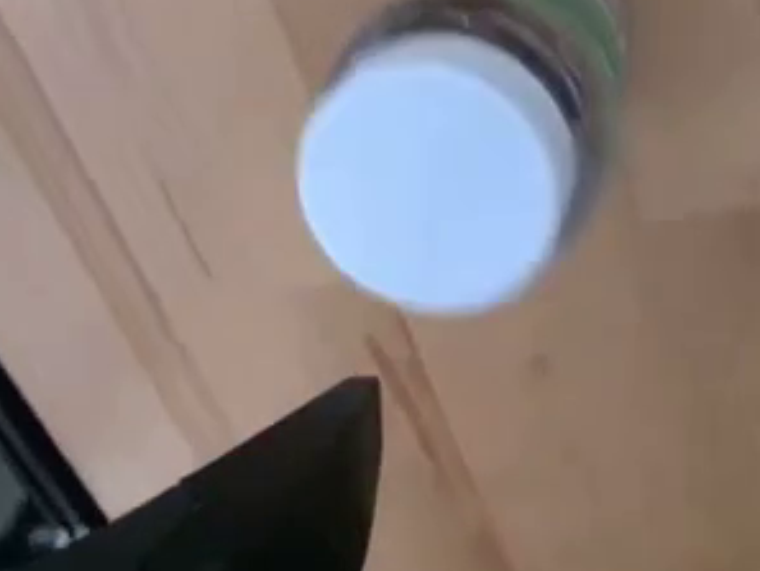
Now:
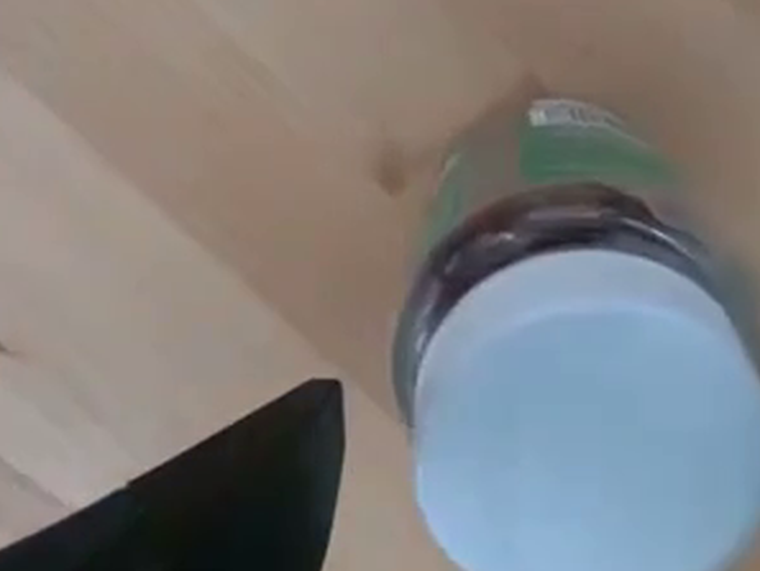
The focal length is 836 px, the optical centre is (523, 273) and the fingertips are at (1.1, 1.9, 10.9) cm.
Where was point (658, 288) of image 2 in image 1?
[527, 96]
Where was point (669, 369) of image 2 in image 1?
[505, 152]
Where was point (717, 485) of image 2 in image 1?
[502, 245]
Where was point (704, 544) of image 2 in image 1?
[479, 283]
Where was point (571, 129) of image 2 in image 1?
out of view
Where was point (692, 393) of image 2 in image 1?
[512, 175]
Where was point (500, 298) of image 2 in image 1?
[423, 48]
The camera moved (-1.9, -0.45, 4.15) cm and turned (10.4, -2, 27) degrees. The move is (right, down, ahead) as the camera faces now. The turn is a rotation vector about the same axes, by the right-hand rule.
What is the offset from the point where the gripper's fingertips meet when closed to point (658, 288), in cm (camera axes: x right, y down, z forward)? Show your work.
In image 1: (527, 96)
Lens distortion: small
With the camera's turn undone = (527, 96) rotated by (-10.4, 2, -27) degrees = (510, 255)
Shift in x = 510 - 658 = -148 px
Pixels from centre = 510 - 523 = -13 px
Depth = (focal length × move right - pixels from centre × move ahead) / shift = (836 × (-1.9) - (-13) × 4.15) / (-148) = (-1588.4 - (-53.95)) / (-148) = -1534.45 / (-148) = 10.4 cm
Right of the camera = (x - centre x) × depth / focal length = (658 - 523) × 10.4 / 836 = 1.7 cm
Down from the camera = (y - centre y) × depth / focal length = (288 - 273) × 10.4 / 836 = 0.2 cm
Offset = (right, down, depth) - fingertips = (1.7, 0.2, 10.4) - (1.1, 1.9, 10.9) = (0.6, -1.7, -0.5) cm
Would the fingertips close on that exact spot? maybe
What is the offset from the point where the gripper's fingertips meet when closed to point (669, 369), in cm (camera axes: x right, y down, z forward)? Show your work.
In image 1: (505, 152)
Lens distortion: small
With the camera's turn undone = (505, 152) rotated by (-10.4, 2, -27) degrees = (516, 314)
Shift in x = 516 - 669 = -153 px
Pixels from centre = 516 - 523 = -7 px
Depth = (focal length × move right - pixels from centre × move ahead) / shift = (836 × (-1.9) - (-7) × 4.15) / (-153) = (-1588.4 - (-29.05)) / (-153) = -1559.35 / (-153) = 10.2 cm
Right of the camera = (x - centre x) × depth / focal length = (669 - 523) × 10.2 / 836 = 1.8 cm
Down from the camera = (y - centre y) × depth / focal length = (369 - 273) × 10.2 / 836 = 1.2 cm
Offset = (right, down, depth) - fingertips = (1.8, 1.2, 10.2) - (1.1, 1.9, 10.9) = (0.7, -0.7, -0.7) cm
Would the fingertips close on that exact spot? yes
